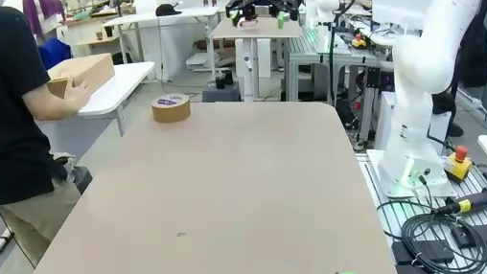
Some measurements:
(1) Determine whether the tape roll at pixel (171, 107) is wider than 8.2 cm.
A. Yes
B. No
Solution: A. Yes
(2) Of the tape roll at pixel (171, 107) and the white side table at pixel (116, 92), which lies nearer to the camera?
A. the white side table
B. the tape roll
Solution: B. the tape roll
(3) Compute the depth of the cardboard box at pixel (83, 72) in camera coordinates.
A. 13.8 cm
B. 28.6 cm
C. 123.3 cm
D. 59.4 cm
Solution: C. 123.3 cm
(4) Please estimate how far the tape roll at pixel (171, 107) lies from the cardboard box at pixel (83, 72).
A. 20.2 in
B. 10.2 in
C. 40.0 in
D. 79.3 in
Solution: A. 20.2 in
